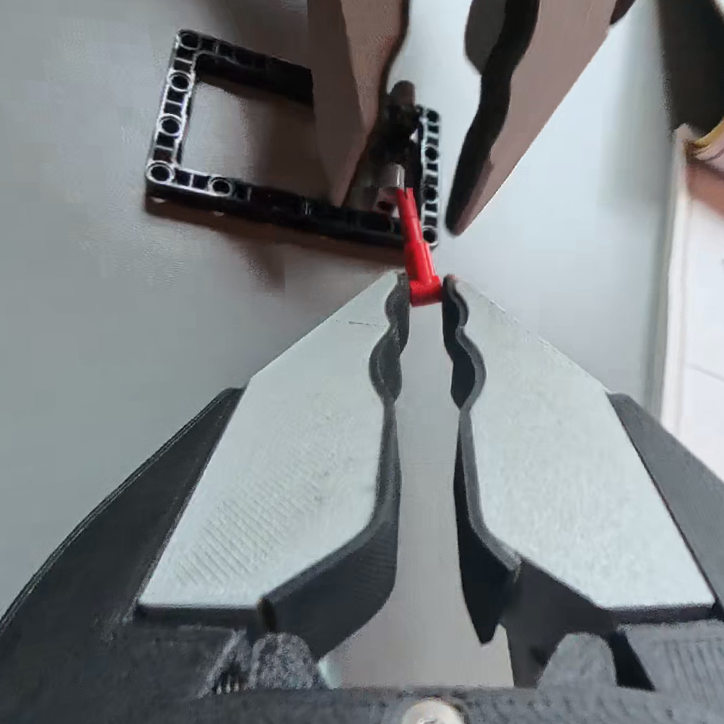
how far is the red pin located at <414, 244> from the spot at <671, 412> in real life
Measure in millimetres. Roughly 122 mm in a straight line.
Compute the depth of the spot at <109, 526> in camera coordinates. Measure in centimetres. Maybe 7.8 cm.
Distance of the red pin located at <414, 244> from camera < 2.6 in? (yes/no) No
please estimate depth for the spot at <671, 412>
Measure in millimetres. 200 mm.
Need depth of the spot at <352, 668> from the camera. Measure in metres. Roughly 0.155 m from the viewpoint.
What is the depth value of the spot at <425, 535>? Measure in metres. It's 0.169 m away.
